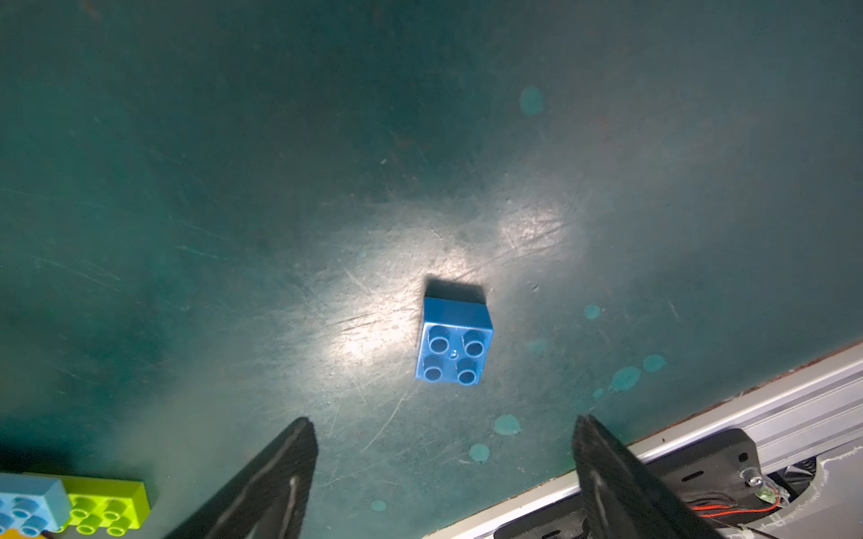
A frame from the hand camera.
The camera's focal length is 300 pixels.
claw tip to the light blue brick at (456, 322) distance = 2.0in
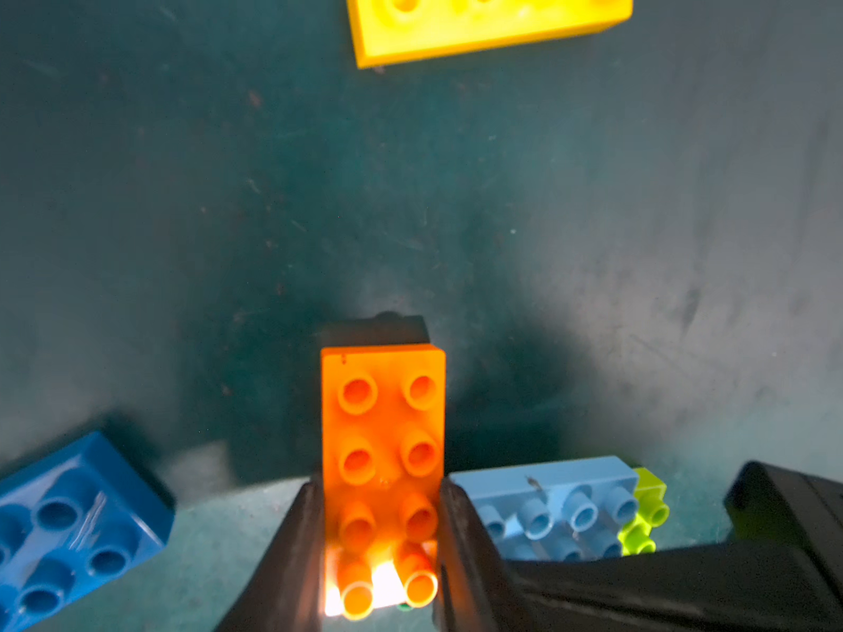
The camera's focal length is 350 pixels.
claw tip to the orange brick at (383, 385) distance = 1.3in
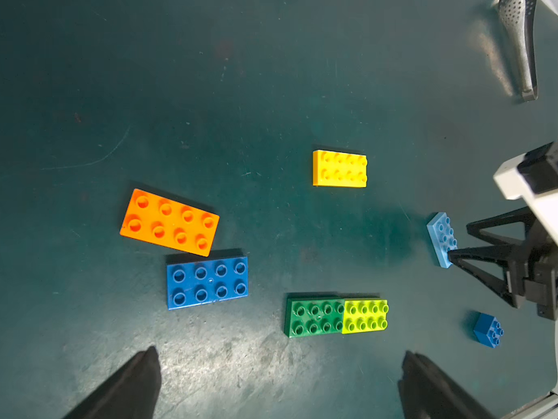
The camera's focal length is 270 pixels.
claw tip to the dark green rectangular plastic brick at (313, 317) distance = 6.8in
